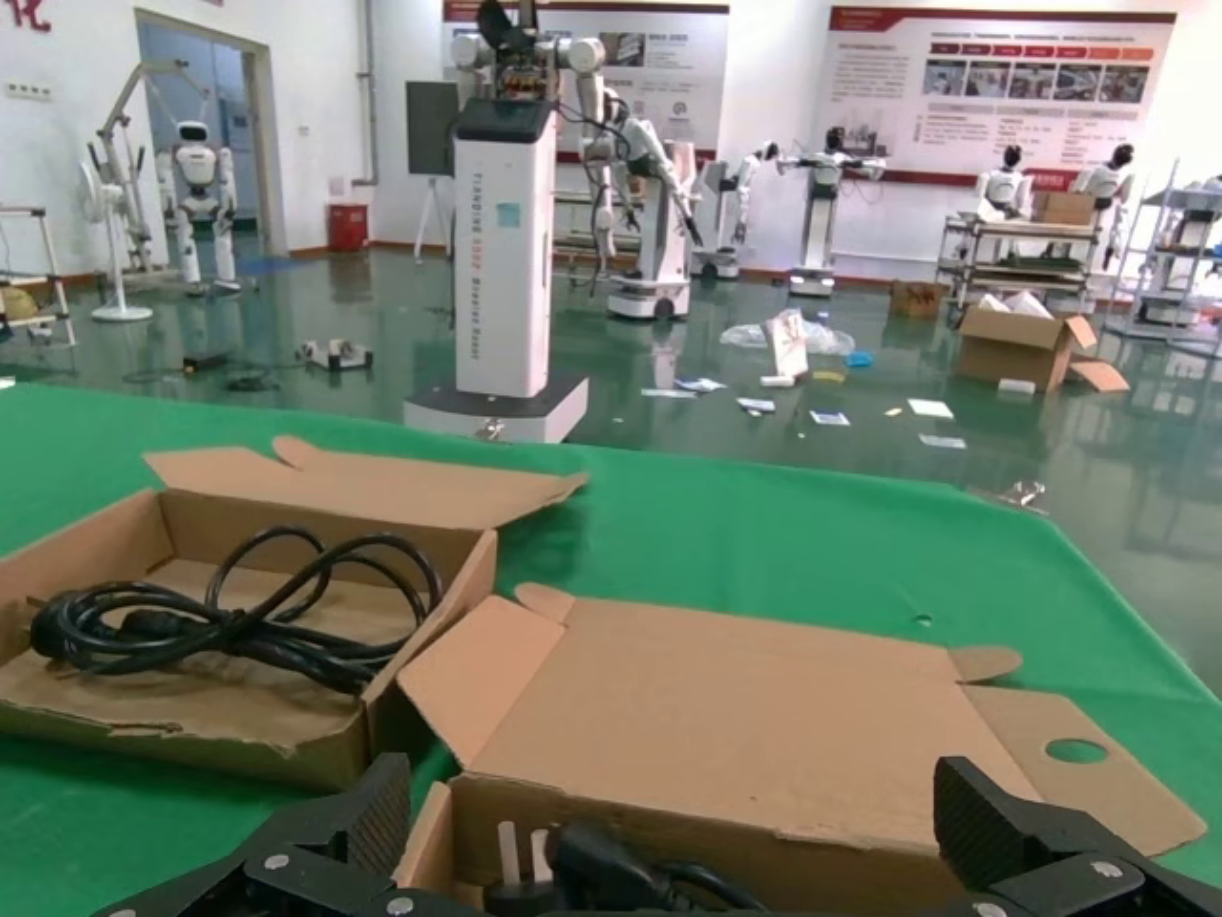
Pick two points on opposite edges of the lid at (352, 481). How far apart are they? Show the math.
True span: about 30.8 cm
Opposite edges: (146, 455), (547, 506)
Apparent span = sqrt((547 - 146)^2 + (506 - 455)^2) = 404 px
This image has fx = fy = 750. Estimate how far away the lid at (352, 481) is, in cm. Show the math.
Distance = focal length * true span / apparent span = 750 * 30.8 / 404 = 57.2 cm
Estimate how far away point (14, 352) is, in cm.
395.2
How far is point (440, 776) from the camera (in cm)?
35.4
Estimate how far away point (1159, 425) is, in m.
3.720
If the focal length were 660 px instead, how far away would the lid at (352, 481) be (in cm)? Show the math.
Distance = focal length * true span / apparent span = 660 * 30.8 / 404 = 50.3 cm
